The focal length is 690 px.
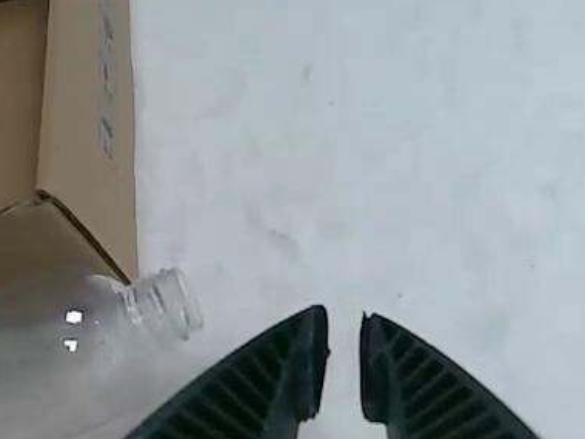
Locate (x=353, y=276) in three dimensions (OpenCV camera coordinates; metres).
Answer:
(0.017, 0.016, 0.199)

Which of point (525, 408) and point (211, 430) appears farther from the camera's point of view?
point (525, 408)

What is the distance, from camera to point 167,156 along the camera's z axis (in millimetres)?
244

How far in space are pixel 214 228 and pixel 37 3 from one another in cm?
13.0

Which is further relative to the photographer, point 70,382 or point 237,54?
point 237,54

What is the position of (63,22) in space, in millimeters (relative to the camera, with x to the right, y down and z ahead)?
(-59, -52, 196)

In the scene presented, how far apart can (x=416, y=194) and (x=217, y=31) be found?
11.4 centimetres

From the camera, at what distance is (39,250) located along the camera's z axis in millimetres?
166

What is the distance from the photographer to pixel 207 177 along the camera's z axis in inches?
9.28

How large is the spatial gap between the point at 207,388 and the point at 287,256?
99 millimetres

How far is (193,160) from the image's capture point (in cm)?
24.1

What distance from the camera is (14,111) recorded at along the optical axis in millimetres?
265

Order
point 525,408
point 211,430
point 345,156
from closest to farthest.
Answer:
1. point 211,430
2. point 525,408
3. point 345,156

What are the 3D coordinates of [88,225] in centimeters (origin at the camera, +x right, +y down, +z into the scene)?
(-4.8, 0.2, 17.2)

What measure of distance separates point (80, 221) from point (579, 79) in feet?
0.53

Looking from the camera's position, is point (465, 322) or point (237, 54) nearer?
point (465, 322)

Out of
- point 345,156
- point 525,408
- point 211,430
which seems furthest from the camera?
point 345,156

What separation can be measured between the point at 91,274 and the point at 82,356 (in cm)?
3.2

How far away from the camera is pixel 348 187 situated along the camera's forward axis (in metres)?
0.22

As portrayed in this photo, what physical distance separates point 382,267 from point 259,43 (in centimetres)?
11.3

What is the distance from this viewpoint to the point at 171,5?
0.29 metres

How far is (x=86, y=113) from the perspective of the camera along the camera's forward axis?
19.5 centimetres

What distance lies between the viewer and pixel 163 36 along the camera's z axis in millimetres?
283
